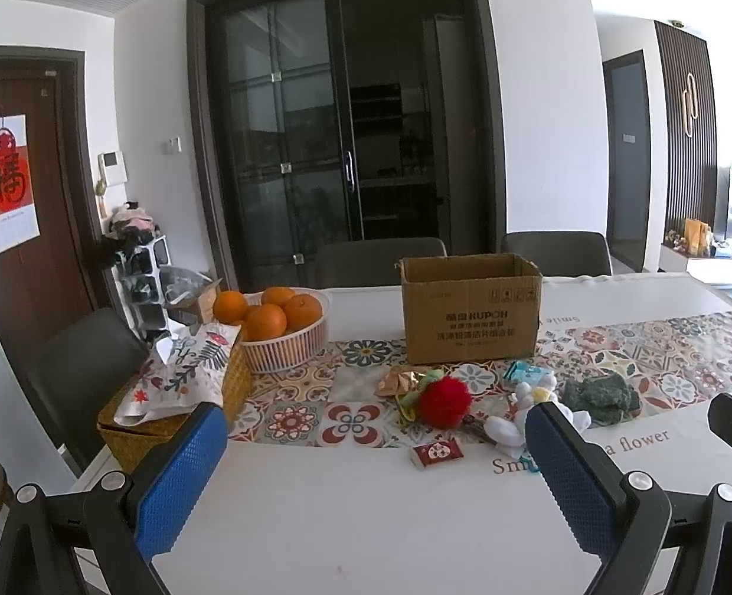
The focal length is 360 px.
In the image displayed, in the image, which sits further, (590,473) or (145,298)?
(145,298)

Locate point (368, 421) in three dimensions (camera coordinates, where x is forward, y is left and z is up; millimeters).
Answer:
(502, -3, -179)

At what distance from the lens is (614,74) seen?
8.446ft

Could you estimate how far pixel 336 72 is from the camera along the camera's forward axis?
156.4 centimetres

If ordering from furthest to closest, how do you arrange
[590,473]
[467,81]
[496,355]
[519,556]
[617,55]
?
[617,55] → [467,81] → [496,355] → [519,556] → [590,473]

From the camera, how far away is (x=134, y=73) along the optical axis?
1516mm

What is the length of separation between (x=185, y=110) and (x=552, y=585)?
2.21 meters

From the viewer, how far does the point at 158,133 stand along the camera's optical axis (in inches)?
65.40

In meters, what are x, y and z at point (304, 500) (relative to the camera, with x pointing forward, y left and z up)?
(0.379, 0.074, -0.240)

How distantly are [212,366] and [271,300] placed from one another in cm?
27.4

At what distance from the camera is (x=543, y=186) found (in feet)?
5.17

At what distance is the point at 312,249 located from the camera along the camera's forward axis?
195.7 centimetres

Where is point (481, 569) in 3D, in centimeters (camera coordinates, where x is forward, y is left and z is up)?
(26.7, -11.1, -26.5)

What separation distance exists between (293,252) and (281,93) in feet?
2.88

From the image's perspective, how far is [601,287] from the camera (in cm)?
83.1

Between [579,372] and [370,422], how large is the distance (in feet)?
1.19

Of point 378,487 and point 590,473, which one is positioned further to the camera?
point 378,487

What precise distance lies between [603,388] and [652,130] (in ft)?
10.14

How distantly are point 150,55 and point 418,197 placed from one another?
1878 mm

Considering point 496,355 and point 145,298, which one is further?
point 145,298

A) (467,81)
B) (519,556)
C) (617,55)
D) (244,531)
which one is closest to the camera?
(519,556)

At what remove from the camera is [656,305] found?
695 millimetres

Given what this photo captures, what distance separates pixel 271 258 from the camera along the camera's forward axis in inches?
78.81
